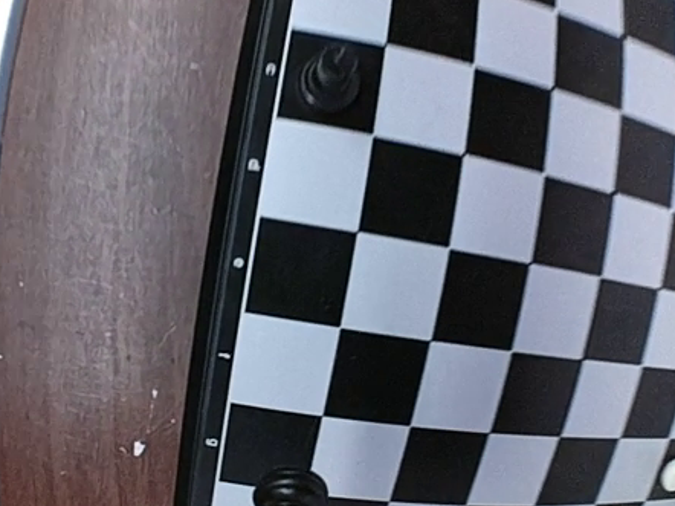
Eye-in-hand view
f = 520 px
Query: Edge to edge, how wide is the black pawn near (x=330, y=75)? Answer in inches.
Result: ~0.7 in.
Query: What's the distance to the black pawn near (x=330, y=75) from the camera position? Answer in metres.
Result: ~0.146 m.
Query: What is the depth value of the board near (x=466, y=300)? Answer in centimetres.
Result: ~16.7 cm.
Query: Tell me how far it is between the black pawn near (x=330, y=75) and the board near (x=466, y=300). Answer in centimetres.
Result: ~8.6 cm.
